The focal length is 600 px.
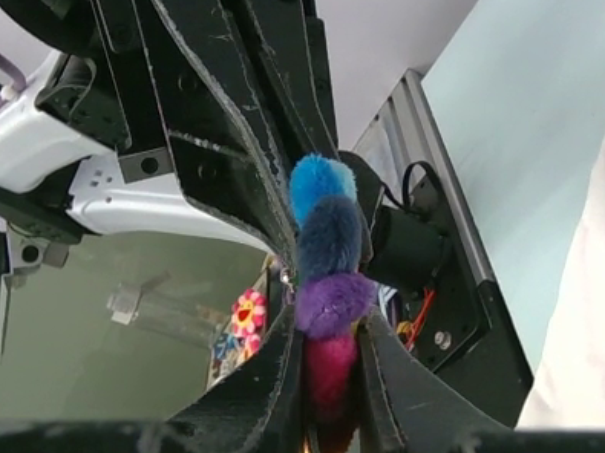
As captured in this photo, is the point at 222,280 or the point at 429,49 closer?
the point at 429,49

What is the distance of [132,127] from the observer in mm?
212

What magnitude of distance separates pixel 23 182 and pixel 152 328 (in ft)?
1.919

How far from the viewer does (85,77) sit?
0.314 meters

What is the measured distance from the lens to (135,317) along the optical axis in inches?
38.82

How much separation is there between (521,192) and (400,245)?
101 millimetres

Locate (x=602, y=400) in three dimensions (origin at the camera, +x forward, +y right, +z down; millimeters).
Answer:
(308, 162, 93)

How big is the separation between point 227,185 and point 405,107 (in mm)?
538

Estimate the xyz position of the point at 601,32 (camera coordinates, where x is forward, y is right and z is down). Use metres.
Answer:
(0.425, 0.217, -0.141)

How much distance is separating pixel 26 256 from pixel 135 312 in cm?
18.6

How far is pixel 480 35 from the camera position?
599 mm

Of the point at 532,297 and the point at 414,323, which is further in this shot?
the point at 414,323

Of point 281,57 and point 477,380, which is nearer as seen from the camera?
point 281,57

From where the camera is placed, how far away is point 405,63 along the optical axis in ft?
2.394

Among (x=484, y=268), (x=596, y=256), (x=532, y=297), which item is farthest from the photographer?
(x=484, y=268)

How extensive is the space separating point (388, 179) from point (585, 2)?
0.898ft

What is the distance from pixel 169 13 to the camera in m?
0.166

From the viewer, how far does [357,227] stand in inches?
4.70

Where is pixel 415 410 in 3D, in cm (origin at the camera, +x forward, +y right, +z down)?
(8.0, 1.5, 2.5)

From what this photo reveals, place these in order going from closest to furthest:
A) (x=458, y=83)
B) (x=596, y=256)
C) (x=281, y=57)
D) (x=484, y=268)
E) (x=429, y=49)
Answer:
(x=281, y=57)
(x=596, y=256)
(x=484, y=268)
(x=458, y=83)
(x=429, y=49)

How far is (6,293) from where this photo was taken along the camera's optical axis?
755 millimetres

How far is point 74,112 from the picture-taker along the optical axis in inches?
13.20

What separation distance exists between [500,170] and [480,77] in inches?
5.20
